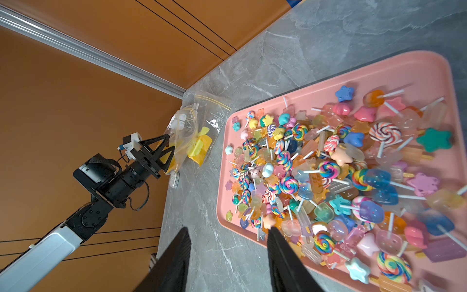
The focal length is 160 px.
According to the wrist camera, the pink tray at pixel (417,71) sits relative to the claw's center line at 3 inches up.
To line up with the pink tray, the gripper must shift right.
